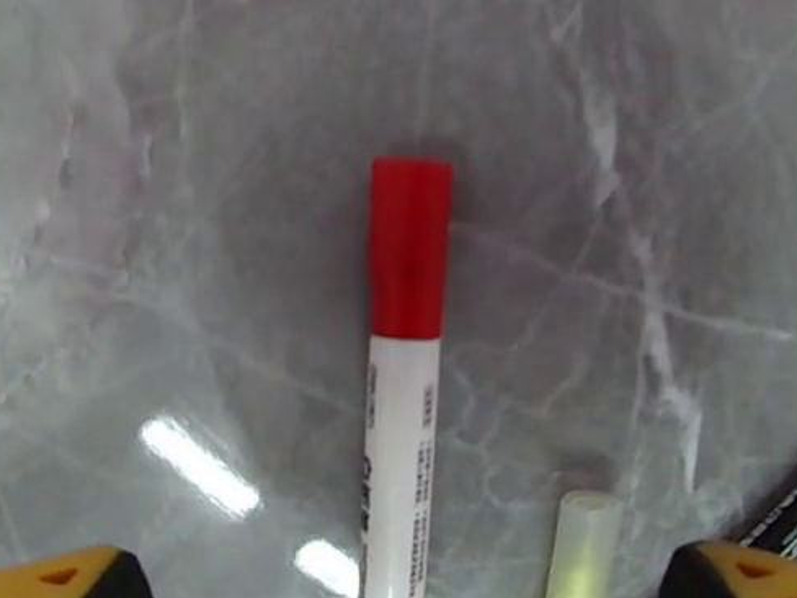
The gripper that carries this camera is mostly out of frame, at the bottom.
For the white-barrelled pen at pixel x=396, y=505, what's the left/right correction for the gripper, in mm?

6 mm left

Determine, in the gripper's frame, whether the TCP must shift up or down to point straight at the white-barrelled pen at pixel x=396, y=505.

down

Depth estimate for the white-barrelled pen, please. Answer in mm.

~144 mm

